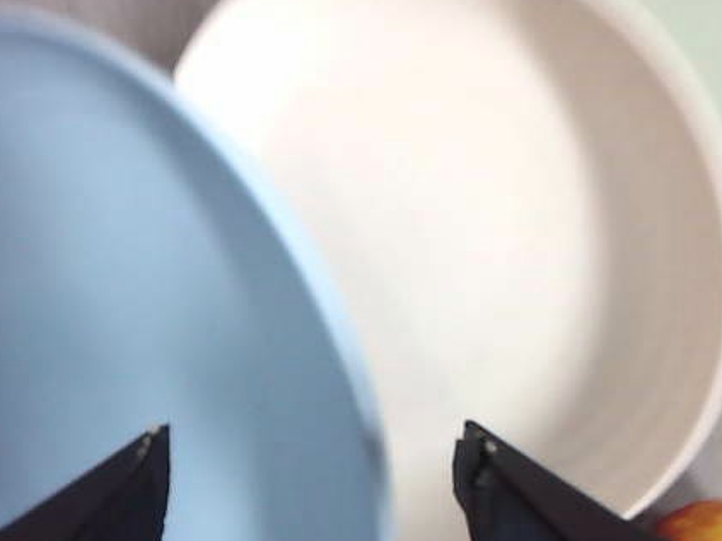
Operator: Estimate the camera's range to the blue plate at pixel <46, 275>.
Robot: 20.6 cm.
Operator: Is it the case that pixel <46, 231> lies farther from the camera than pixel <453, 538>?
Robot: No.
Operator: From this vantage point, how far off is pixel <33, 442>?
Robot: 22.2 cm.
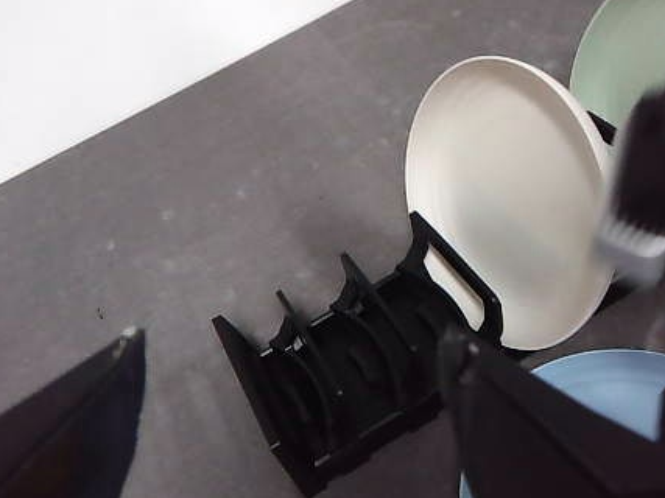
Operator: Estimate the camera's range to the rack at pixel <344, 378>.
Robot: 53.8 cm.
Operator: Is it the case that pixel <651, 73> lies farther from the camera than pixel <503, 47>?
Robot: No.
Operator: From this vantage point, how far off is pixel <633, 385>?
Robot: 49.0 cm.
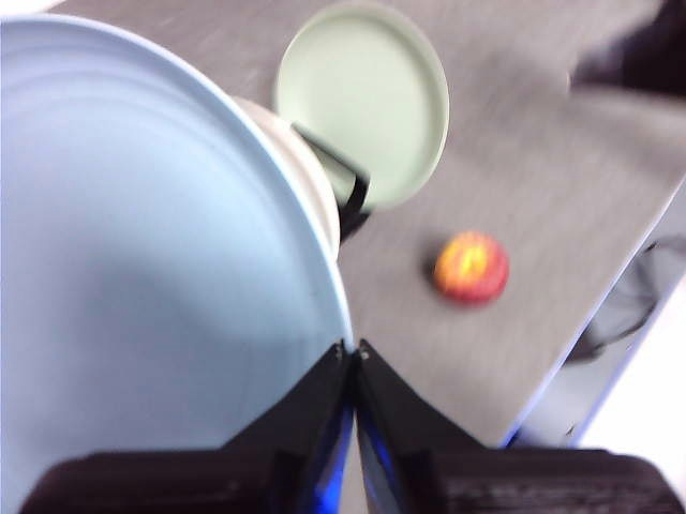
Operator: Estimate the camera's range to pixel <646, 140>.
Robot: 59.7 cm.
Operator: Is it the case that pixel <548, 244> lies farther from the camera than the blue plate at pixel <140, 290>?
Robot: Yes.
Operator: From this vantage point, how far off is pixel <164, 209>?
Robot: 15.7 cm.
